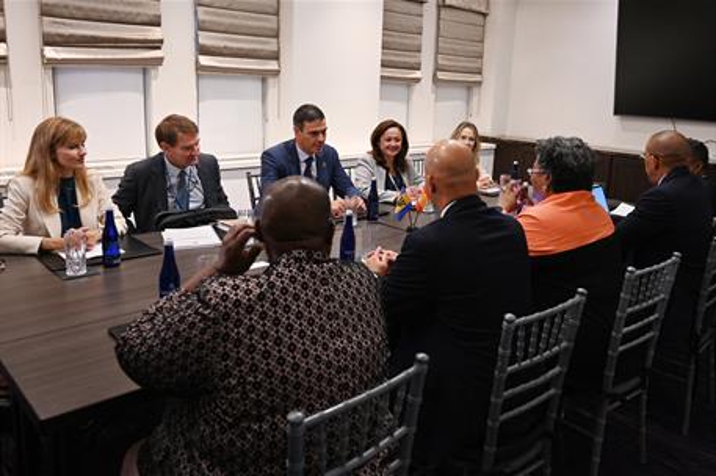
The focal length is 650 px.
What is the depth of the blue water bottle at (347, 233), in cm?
247.9
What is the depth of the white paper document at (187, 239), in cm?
273.2
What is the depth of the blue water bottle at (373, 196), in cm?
332.6
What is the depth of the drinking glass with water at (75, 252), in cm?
224.0
